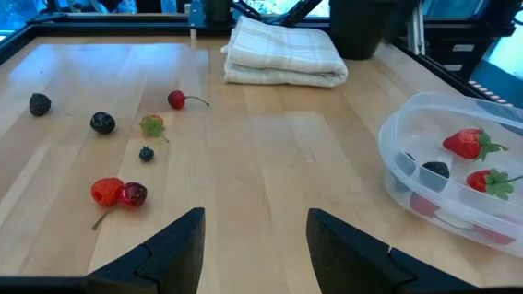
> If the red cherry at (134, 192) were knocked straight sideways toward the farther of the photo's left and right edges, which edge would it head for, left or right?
Right.
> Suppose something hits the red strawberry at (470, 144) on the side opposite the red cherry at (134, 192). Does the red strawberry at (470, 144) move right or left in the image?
Left.
